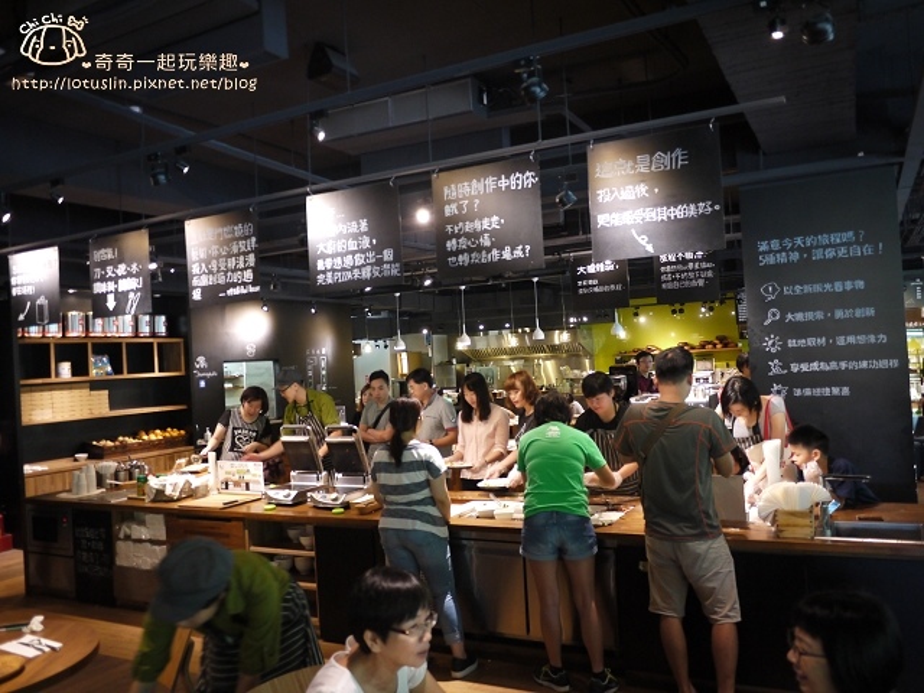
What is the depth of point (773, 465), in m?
3.805
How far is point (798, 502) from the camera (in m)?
3.450
